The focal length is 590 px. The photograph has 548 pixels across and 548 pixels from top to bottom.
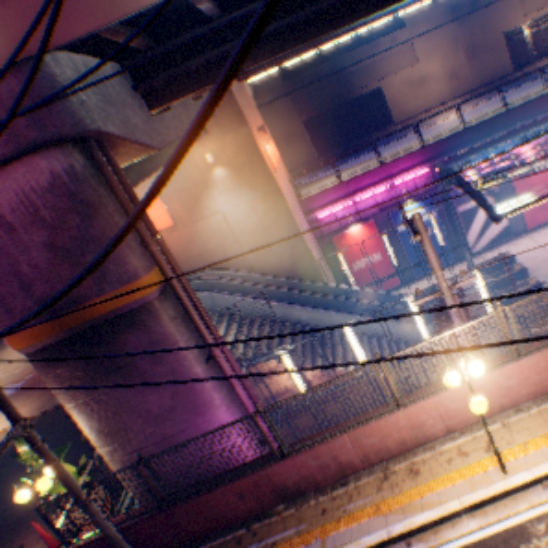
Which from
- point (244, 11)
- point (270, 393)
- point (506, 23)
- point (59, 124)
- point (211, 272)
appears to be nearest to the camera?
point (59, 124)

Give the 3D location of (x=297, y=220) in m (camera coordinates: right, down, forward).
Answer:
(1.45, -2.60, 30.27)

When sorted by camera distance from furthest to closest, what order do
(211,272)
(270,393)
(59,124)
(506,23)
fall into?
(506,23)
(211,272)
(270,393)
(59,124)

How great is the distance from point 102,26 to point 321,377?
1484 centimetres

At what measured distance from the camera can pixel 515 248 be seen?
32.2 metres

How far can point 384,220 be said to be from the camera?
33.5 meters

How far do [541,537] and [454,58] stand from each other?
48.2m

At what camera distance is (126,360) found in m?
13.1

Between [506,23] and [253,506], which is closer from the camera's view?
[253,506]

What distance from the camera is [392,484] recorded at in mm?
10990

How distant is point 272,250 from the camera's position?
30087 mm

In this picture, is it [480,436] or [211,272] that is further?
[211,272]

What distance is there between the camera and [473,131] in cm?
3155

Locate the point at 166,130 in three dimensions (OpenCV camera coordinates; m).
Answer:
(-2.52, -3.60, 16.16)

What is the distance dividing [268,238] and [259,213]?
1.34 m

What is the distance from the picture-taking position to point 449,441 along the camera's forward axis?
441 inches

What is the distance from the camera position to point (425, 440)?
11.4 meters

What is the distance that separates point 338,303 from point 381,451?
16.8 meters

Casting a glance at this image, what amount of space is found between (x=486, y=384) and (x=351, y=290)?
751 inches

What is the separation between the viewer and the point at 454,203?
32736 millimetres

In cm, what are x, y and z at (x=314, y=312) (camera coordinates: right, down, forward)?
(198, 178, 2629)

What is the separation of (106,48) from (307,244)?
54.2 ft

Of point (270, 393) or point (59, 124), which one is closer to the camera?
point (59, 124)
